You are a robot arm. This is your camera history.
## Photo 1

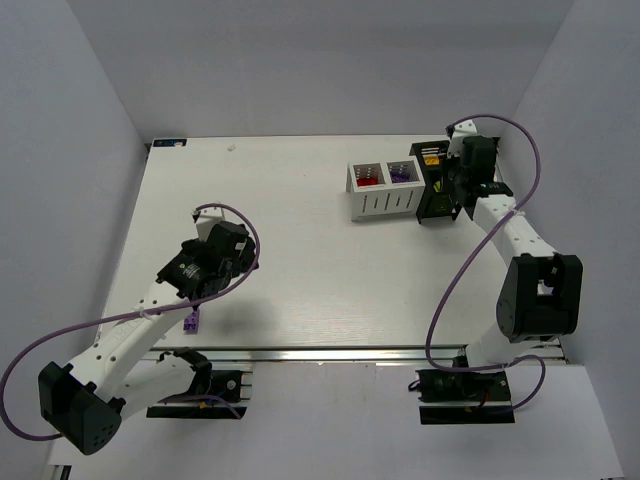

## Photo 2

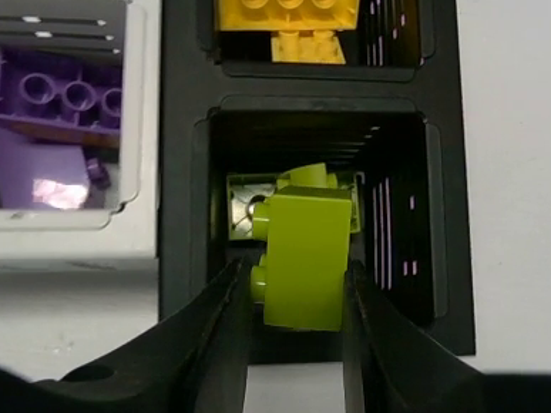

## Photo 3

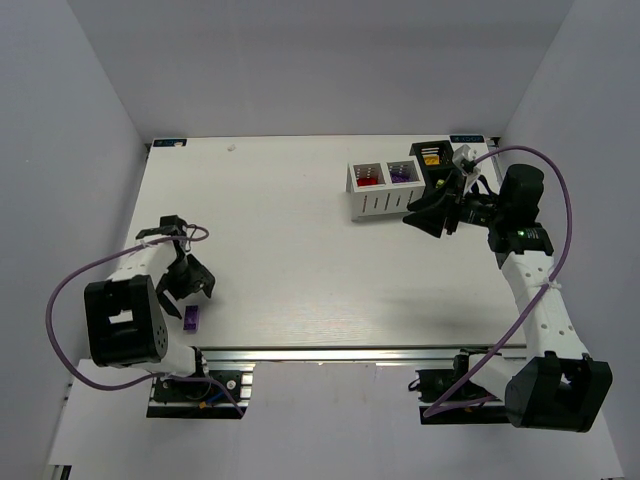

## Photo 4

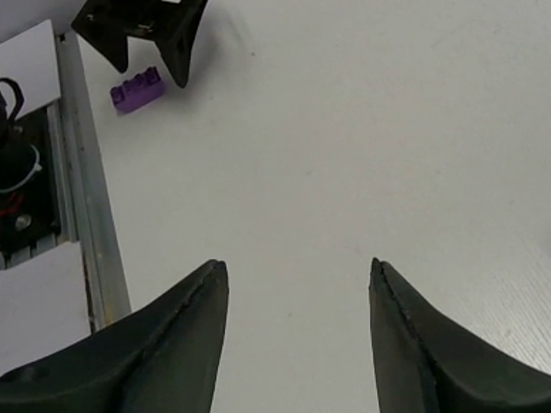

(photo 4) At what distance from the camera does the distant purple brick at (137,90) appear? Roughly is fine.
67 centimeters
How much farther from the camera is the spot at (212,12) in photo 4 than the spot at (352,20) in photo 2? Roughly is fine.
48 centimeters
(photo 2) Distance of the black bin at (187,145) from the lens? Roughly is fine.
19 centimeters
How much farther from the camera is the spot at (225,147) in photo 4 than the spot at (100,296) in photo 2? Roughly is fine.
29 centimeters
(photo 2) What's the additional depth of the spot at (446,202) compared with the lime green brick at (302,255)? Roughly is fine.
5 centimeters
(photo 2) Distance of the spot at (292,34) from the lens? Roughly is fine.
25 centimeters
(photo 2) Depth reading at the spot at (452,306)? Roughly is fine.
19 centimeters
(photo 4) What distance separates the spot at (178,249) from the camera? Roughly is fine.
54 centimeters
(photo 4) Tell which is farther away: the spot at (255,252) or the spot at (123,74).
the spot at (123,74)
